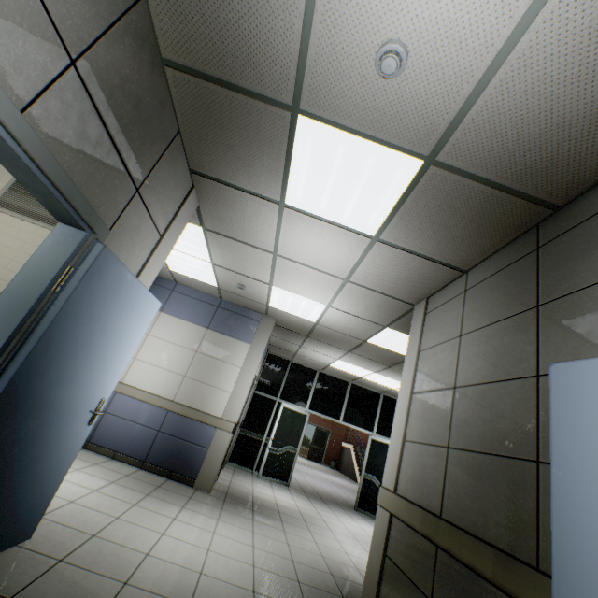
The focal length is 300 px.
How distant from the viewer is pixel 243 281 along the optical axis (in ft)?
16.7

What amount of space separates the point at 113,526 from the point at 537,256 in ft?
14.5

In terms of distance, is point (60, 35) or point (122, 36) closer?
point (60, 35)

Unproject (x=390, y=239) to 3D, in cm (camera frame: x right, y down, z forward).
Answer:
(90, -59, 296)

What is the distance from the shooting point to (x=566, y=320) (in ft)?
5.82

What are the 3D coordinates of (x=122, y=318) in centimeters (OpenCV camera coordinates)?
(-147, 16, 249)

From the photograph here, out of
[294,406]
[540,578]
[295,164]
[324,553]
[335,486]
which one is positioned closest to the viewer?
[540,578]

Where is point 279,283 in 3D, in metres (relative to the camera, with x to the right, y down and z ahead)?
(-0.30, -0.24, 4.69)

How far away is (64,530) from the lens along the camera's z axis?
2566 mm

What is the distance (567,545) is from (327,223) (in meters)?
2.67

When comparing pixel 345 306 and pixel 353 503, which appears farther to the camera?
pixel 353 503

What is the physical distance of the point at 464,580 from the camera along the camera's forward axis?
1817 millimetres

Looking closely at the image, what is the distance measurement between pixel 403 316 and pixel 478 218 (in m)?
2.17

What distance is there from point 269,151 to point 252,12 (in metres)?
0.90

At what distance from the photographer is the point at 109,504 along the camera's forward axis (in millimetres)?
3348

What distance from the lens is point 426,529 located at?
87.4 inches

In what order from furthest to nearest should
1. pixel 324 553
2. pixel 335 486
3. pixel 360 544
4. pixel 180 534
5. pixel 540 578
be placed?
pixel 335 486, pixel 360 544, pixel 324 553, pixel 180 534, pixel 540 578

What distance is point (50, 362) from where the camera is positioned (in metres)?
1.91

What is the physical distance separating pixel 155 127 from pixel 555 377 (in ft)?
9.89

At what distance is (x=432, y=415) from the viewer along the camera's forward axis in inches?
109

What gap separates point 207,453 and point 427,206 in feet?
17.0

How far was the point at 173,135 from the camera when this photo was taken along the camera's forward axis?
2.54 metres

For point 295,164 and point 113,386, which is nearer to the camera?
point 295,164
